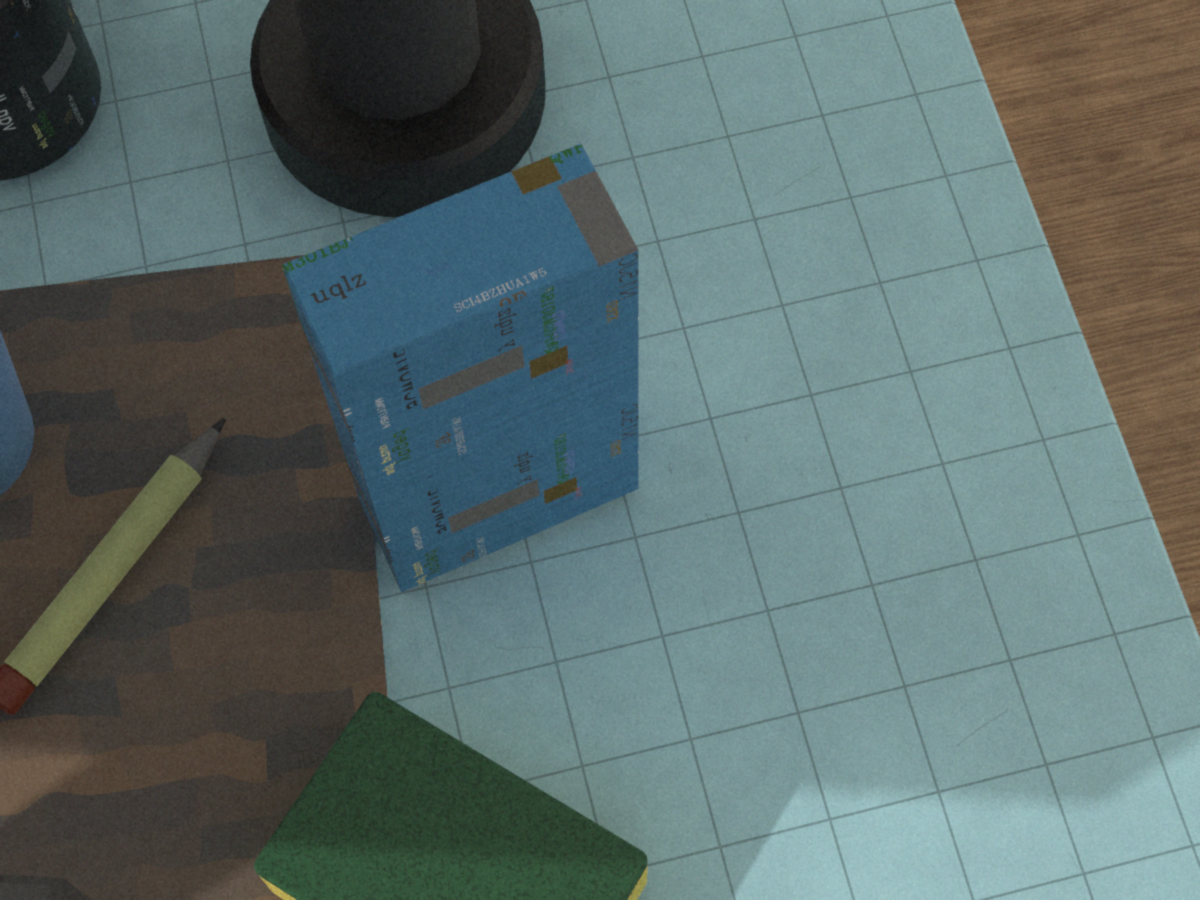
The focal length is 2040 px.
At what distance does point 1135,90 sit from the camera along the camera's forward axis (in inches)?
73.68

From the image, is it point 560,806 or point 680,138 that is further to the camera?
point 680,138

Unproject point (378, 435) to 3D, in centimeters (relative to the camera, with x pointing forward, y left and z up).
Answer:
(58.5, 6.4, 0.4)

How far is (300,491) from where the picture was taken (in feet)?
2.35

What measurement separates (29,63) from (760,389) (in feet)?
0.93

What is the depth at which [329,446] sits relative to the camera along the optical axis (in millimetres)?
723

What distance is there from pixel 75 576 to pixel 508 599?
0.482 ft

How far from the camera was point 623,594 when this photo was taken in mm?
701

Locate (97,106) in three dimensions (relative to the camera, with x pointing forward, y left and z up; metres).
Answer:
(0.776, 0.191, 0.131)

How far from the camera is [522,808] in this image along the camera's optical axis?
63.7 cm

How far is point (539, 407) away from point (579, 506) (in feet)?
0.30

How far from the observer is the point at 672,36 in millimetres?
792

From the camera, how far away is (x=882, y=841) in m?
0.67

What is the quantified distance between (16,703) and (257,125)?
24.0 cm

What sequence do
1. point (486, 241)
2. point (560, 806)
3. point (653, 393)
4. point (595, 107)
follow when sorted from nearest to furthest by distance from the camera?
point (486, 241) < point (560, 806) < point (653, 393) < point (595, 107)

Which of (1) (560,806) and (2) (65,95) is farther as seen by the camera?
(2) (65,95)

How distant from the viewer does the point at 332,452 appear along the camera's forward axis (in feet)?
2.37
